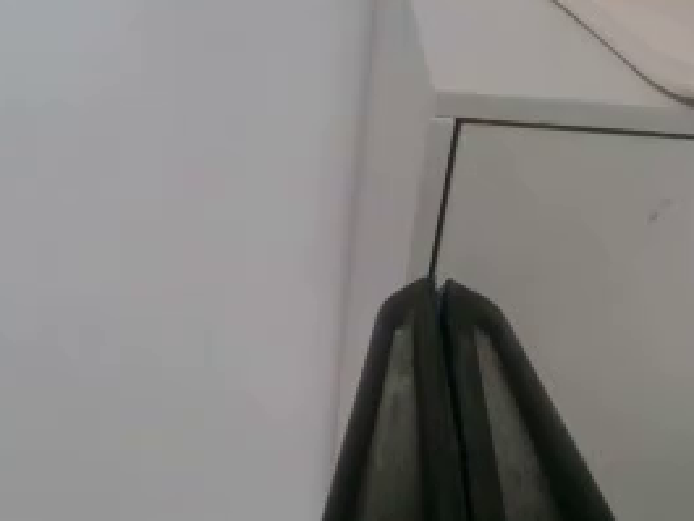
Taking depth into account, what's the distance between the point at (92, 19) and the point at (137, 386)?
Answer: about 25.7 cm
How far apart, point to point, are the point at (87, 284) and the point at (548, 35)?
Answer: about 37.2 cm
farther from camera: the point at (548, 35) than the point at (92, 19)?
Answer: no
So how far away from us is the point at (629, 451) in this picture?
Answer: about 33.9 cm
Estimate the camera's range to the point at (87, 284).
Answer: about 56.4 cm
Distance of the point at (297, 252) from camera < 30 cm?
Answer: no
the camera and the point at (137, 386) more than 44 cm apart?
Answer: yes
